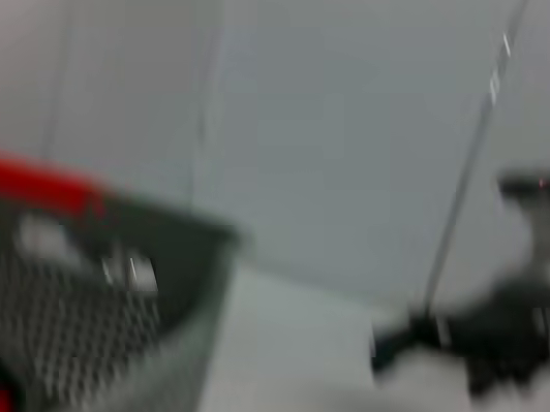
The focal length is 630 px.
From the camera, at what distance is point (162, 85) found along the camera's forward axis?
0.790 m

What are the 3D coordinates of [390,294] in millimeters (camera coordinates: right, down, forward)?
(168, 130, 929)

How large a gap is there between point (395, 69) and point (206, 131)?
0.975ft

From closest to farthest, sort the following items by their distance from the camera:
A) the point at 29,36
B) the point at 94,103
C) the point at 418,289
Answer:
the point at 29,36
the point at 94,103
the point at 418,289

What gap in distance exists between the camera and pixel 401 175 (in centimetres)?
90.9

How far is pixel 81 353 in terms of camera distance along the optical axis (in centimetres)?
43.1

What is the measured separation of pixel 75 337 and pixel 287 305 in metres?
0.500

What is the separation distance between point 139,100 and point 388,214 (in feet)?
1.293

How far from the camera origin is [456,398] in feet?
2.353

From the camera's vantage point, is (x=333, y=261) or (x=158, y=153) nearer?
(x=158, y=153)

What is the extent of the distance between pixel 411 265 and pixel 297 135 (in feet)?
0.832

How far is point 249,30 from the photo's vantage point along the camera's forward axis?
0.947 m

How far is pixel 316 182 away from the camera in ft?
3.088

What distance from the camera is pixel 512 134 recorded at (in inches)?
33.96

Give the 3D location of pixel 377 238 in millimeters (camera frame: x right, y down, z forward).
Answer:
(150, 47, 925)

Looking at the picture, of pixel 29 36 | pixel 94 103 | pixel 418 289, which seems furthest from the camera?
pixel 418 289

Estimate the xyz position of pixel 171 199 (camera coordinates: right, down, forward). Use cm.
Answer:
(-14.8, -0.9, 89.5)

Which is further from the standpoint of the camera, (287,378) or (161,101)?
(161,101)

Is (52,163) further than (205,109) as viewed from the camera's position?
No

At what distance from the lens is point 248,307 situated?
861 mm

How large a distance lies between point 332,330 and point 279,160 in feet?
0.887

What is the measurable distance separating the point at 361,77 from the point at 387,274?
0.941ft

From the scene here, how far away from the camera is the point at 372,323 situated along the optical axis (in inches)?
35.71
